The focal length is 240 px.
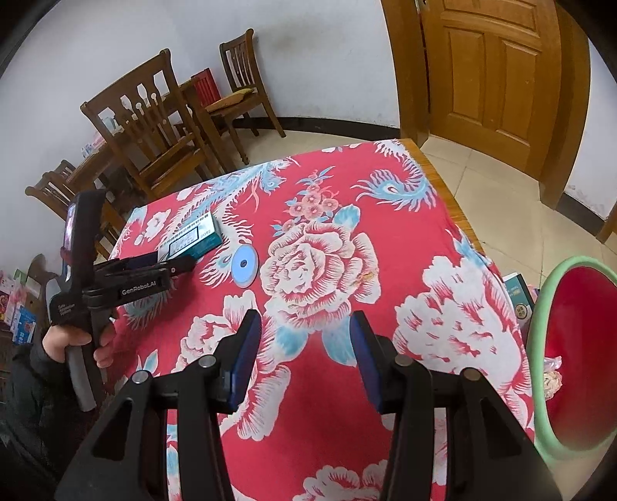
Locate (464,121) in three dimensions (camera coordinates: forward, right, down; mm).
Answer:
(987, 920, -776)

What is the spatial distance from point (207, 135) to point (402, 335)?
1.341 metres

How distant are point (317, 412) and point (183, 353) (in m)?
0.138

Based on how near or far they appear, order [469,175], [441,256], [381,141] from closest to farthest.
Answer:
[441,256]
[381,141]
[469,175]

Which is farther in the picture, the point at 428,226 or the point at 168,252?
the point at 168,252

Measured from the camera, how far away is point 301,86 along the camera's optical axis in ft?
4.269

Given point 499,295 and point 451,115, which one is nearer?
point 499,295

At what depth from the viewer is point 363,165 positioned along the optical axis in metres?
0.293

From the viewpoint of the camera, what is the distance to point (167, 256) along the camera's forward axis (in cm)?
26.6

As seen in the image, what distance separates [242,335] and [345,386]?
0.096m

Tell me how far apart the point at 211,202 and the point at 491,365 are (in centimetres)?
38.8

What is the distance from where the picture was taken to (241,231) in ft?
0.896

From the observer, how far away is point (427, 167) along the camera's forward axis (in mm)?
263

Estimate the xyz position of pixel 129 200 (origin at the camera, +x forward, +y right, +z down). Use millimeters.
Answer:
(1030, -988, -309)

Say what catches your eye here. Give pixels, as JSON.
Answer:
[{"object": "bin", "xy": [540, 331]}]

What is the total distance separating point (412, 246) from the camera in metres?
0.201

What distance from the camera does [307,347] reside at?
0.568 ft

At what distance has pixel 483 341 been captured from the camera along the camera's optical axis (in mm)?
133
